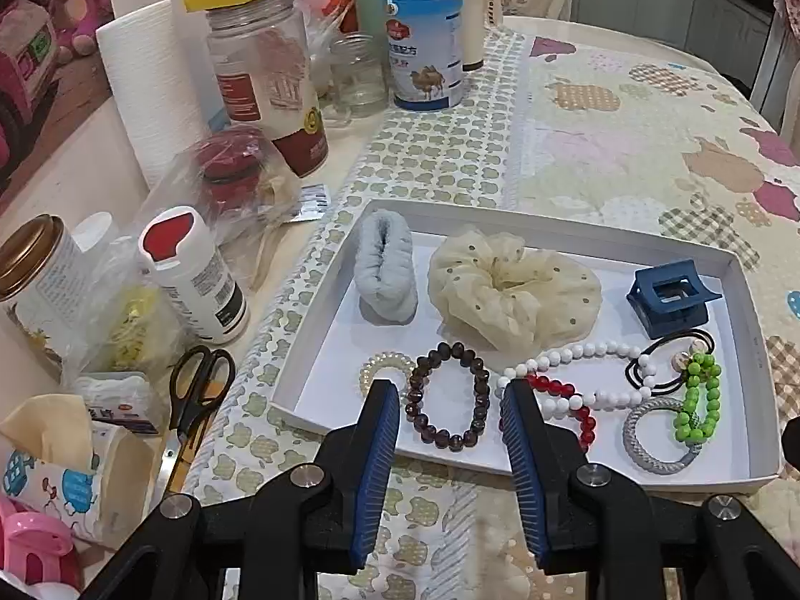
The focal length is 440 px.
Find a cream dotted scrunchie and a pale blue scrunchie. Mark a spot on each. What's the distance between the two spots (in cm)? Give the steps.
Cream dotted scrunchie: at (514, 293), depth ≈ 30.7 cm
Pale blue scrunchie: at (385, 265), depth ≈ 31.5 cm
Gap in the image plane ≈ 9.4 cm
Depth gap = 31.5 - 30.7 = 0.8 cm
Total distance = √(gap in the image plane² + depth gap²) = √(9.4² + 0.8²) = 9.4 cm
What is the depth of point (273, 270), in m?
0.382
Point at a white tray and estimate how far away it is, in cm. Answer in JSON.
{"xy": [758, 358], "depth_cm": 27.4}
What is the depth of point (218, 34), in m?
0.339
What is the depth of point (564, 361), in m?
0.304
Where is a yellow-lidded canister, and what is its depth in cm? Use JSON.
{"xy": [263, 71], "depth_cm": 37.0}
